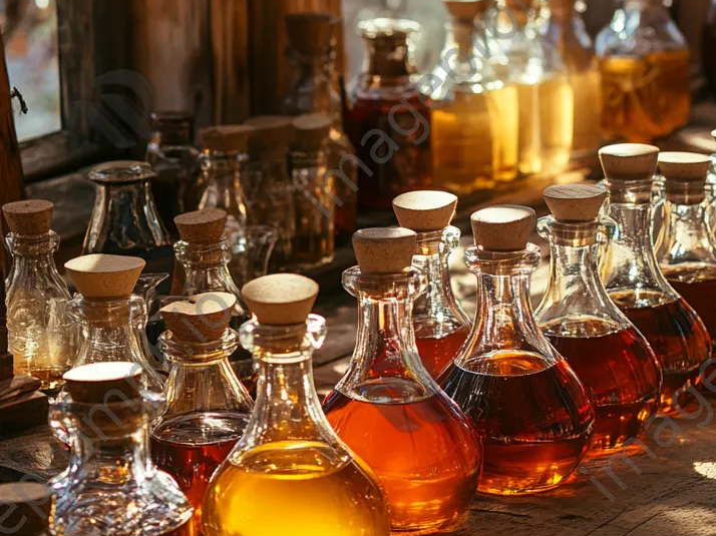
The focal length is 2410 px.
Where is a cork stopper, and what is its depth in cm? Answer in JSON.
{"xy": [103, 381], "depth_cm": 117.3}
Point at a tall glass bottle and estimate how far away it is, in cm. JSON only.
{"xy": [293, 467], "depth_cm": 121.5}
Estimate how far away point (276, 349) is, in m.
1.206
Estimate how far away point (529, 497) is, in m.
1.378
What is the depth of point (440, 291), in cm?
143.7
